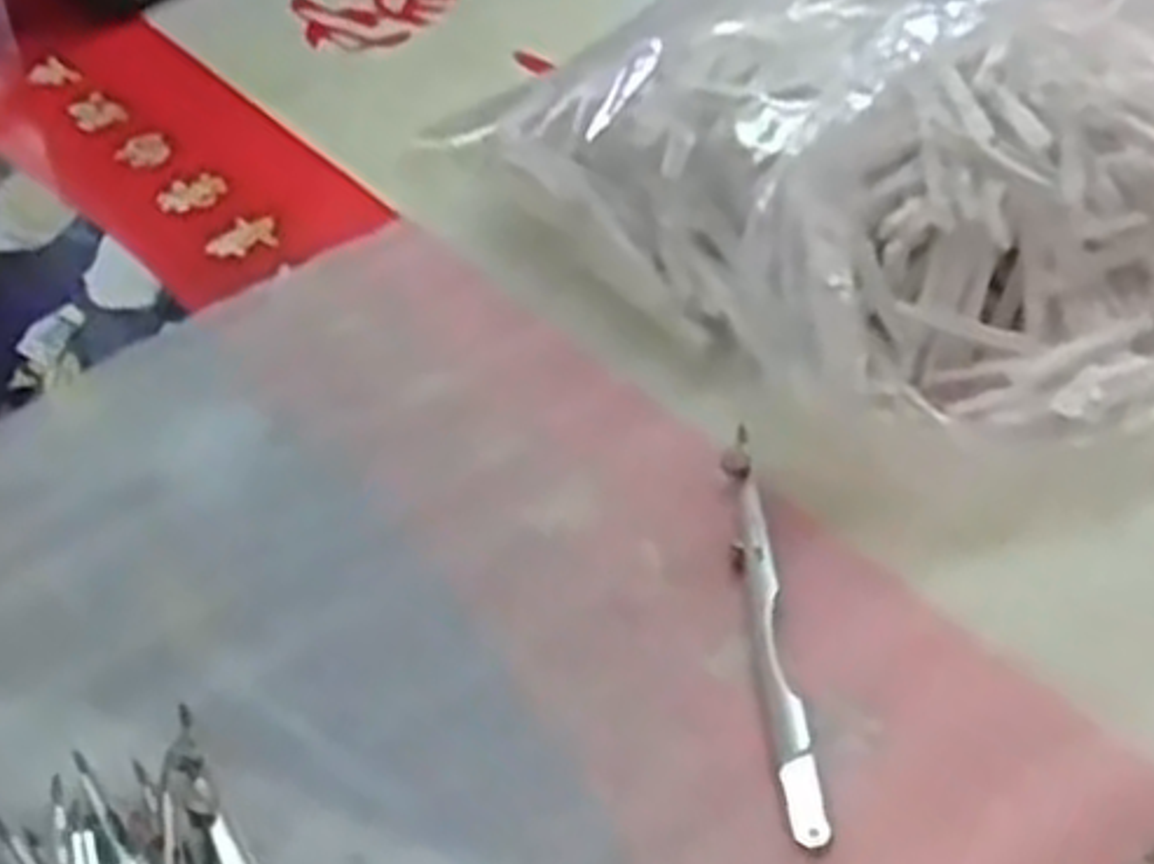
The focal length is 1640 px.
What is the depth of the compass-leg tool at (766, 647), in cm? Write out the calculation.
Opposite edges: (727, 449), (815, 855)
Real span across the line of sight ≈ 8.7 cm
Span in the image = √((815 − 727)² + (855 − 449)²) = 415 px
Distance from the camera = focal length × real span ÷ span in the image = 1640 × 8.7 ÷ 415 = 34.4 cm
